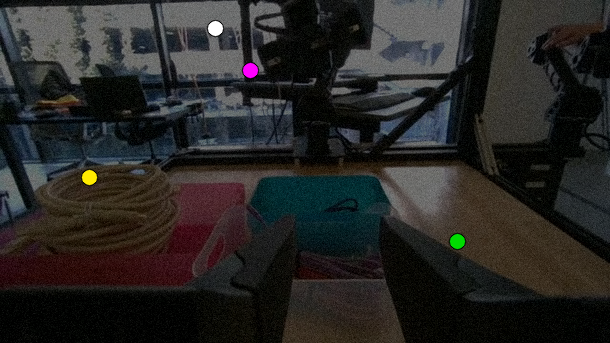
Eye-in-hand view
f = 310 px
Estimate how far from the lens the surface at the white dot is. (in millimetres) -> 3216 mm
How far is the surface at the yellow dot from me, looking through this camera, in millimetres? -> 406 mm
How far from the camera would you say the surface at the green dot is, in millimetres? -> 427 mm
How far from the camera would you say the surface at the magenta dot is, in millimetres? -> 1420 mm
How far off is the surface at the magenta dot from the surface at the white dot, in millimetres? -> 2199 mm
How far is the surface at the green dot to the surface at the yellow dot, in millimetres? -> 506 mm
